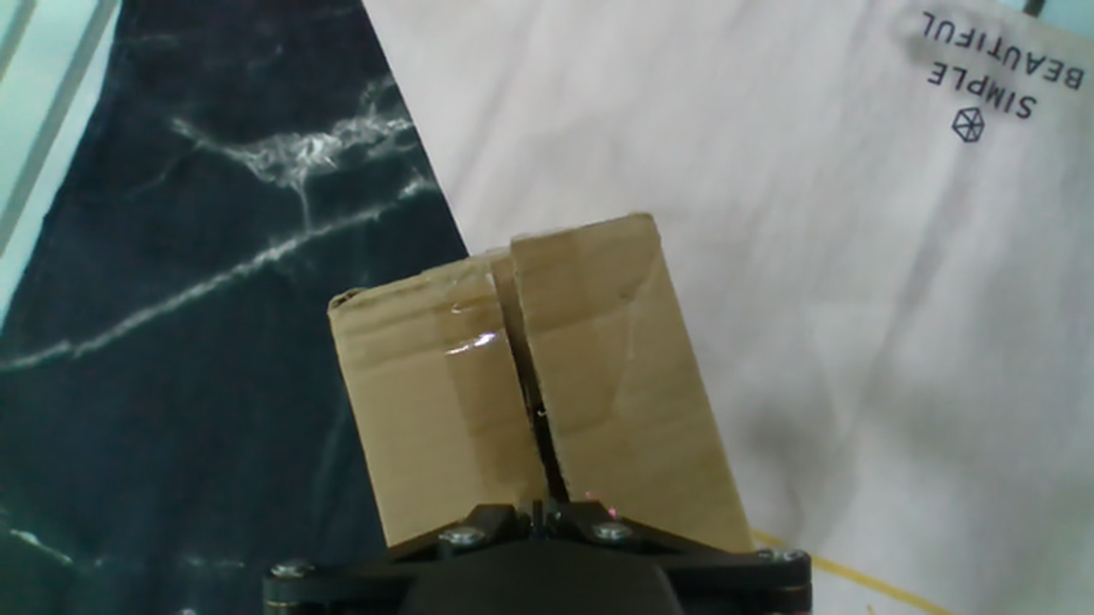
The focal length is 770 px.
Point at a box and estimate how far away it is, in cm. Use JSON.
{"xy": [534, 330], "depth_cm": 21.7}
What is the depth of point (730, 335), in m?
0.38
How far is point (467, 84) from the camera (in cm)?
39.4
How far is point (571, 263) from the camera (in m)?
0.23
